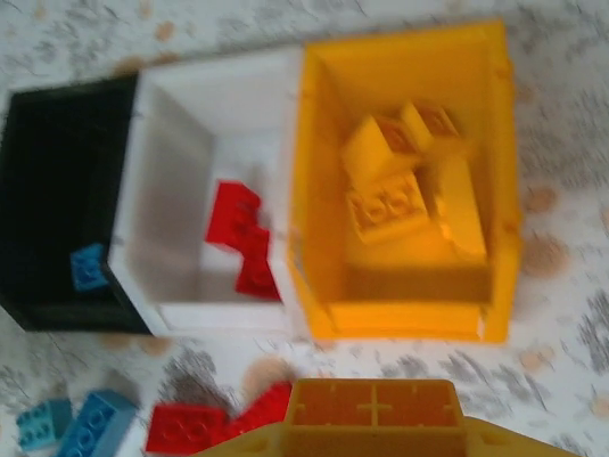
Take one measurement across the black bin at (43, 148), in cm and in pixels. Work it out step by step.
True span ~ 18.0 cm
Opposite edges: (63, 86), (74, 329)
Apparent span = sqrt((74 - 63)**2 + (329 - 86)**2) = 243 px
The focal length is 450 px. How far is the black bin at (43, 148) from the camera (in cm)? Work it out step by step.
Distance from the camera = focal length * true span / apparent span = 450 * 18.0 / 243 = 33.3 cm
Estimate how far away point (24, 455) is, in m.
0.359
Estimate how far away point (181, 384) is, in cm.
33.7
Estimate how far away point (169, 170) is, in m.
0.322
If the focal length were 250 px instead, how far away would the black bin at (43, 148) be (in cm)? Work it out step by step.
Distance from the camera = focal length * true span / apparent span = 250 * 18.0 / 243 = 18.5 cm
